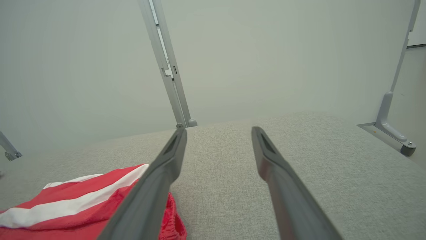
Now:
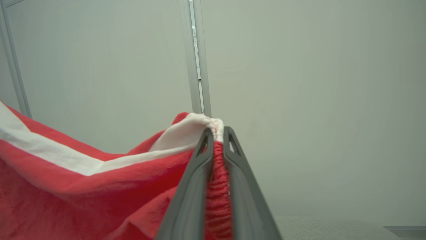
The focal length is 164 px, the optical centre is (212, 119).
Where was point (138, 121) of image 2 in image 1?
[92, 64]
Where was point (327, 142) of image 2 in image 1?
[284, 54]
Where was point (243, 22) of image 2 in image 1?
out of view
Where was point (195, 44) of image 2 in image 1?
out of view
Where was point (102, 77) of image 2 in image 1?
[34, 17]
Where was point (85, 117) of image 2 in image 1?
[29, 72]
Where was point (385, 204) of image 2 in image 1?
[332, 104]
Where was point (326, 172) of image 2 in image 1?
[284, 84]
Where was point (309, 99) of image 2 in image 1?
[265, 12]
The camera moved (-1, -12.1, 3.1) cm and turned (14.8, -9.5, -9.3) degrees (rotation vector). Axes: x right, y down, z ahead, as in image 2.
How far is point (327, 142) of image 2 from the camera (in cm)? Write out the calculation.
Match in image 1: (284, 54)
Lens distortion: small
With the camera's turn undone = (284, 54) rotated by (-14.8, 9.5, 9.3) degrees = (321, 110)
Shift in y = 110 - 142 = -32 px
Pixels from centre = 110 - 119 = -9 px
Depth = (focal length * move down - pixels from centre * move ahead) / shift = (164 * (-12.1) - (-9) * 3.1) / (-32) = (-1984.4 - (-27.9)) / (-32) = -1956.5 / (-32) = 61.1 cm
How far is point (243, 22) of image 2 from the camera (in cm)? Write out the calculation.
Match in image 1: out of view, so can't triangulate
Estimated depth ≈ 59.9 cm
